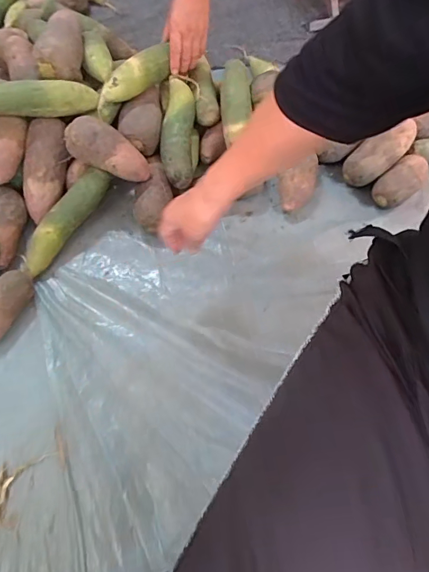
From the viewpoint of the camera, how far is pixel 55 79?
677 millimetres

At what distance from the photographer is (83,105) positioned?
0.692 meters

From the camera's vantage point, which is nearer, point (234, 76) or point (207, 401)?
point (207, 401)

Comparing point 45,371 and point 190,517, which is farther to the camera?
point 45,371

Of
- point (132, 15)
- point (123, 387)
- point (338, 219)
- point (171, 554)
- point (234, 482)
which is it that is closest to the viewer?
point (234, 482)

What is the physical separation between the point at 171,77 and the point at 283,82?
46.7cm

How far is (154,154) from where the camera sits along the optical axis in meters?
0.755

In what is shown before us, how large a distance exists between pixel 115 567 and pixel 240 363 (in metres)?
0.299

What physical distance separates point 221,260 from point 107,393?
11.18 inches

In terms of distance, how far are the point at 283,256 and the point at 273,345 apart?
0.169 metres

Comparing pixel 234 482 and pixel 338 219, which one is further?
pixel 338 219

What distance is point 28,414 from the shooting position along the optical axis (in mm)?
600

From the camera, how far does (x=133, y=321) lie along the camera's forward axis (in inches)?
26.55

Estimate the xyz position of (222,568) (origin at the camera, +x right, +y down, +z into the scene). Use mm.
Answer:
(5, 187, 294)

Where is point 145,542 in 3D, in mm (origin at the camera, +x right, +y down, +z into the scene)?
(-88, 322, 552)

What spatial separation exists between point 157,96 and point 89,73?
0.132 m

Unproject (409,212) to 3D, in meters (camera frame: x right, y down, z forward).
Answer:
(0.360, -0.137, 0.791)

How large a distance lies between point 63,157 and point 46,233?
0.455ft

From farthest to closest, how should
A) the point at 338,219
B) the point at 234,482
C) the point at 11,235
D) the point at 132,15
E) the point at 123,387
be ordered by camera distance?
the point at 132,15 → the point at 338,219 → the point at 11,235 → the point at 123,387 → the point at 234,482

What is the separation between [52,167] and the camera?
0.709 meters

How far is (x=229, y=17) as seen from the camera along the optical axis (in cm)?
106.5

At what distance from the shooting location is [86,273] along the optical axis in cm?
71.1

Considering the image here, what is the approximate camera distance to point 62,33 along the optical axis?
26.31 inches
